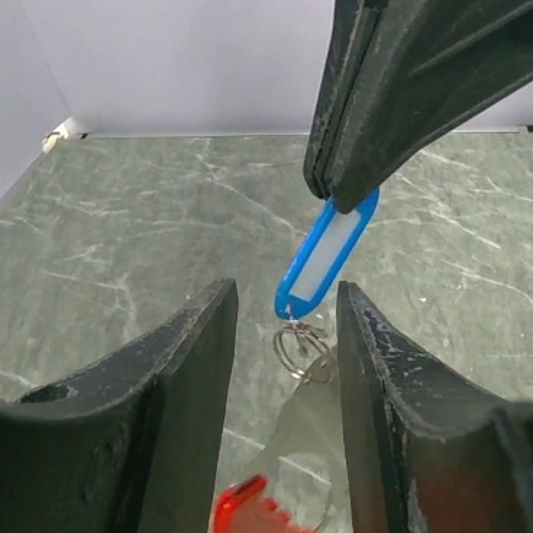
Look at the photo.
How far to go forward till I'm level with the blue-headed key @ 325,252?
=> Approx. 0.014m
